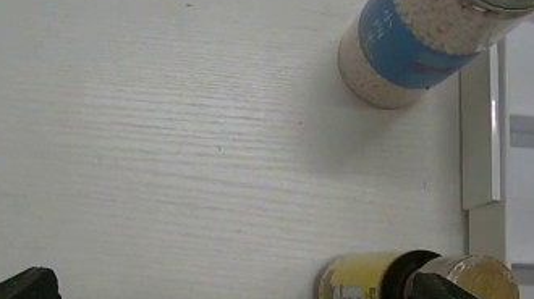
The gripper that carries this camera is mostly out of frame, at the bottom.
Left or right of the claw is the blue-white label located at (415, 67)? right
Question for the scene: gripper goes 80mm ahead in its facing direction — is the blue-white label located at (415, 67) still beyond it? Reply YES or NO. YES.
